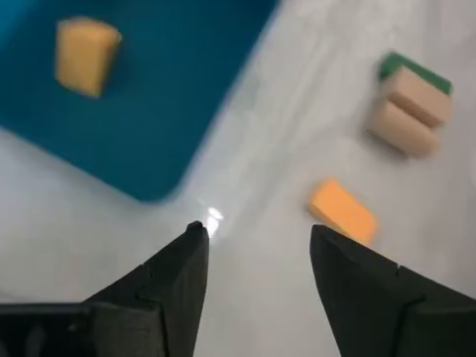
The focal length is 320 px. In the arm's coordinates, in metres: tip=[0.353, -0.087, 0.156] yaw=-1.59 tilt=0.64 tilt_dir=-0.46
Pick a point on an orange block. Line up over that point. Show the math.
Orange block: pixel (345, 213)
Where the gripper would land: (187, 247)
Gap right in the picture ~ 0.130 m
Gap up in the picture ~ 0.028 m
Picture right, in the arm's axes = (cos(yaw), sin(yaw)) = (cos(-1.59), sin(-1.59)) = (-0.019, -1.000)
Picture up, in the arm's axes = (-sin(yaw), cos(yaw)) = (1.000, -0.019)
Move = gap right * picture right + gap up * picture up = 0.130 * (-0.019, -1.000) + 0.028 * (1.000, -0.019) = (0.026, -0.131) m
Goal = tip + move = (0.353, -0.087) + (0.026, -0.131) = (0.379, -0.218) m
Length of the move = sqrt(0.026**2 + (-0.131)**2) = 0.134 m
Lined up before moving (within 0.02 m)? 0.134 >= 0.02, so no
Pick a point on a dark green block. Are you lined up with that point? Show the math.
Dark green block: pixel (414, 71)
Where the gripper would land: (187, 247)
Gap right in the picture ~ 0.218 m
Gap up in the picture ~ 0.171 m
Picture right, in the arm's axes = (cos(yaw), sin(yaw)) = (cos(-1.59), sin(-1.59)) = (-0.019, -1.000)
Picture up, in the arm's axes = (-sin(yaw), cos(yaw)) = (1.000, -0.019)
Move = gap right * picture right + gap up * picture up = 0.218 * (-0.019, -1.000) + 0.171 * (1.000, -0.019) = (0.167, -0.221) m
Goal = tip + move = (0.353, -0.087) + (0.167, -0.221) = (0.520, -0.308) m
Length of the move = sqrt(0.167**2 + (-0.221)**2) = 0.277 m
Lined up (within 0.02 m)? 0.277 >= 0.02, so no
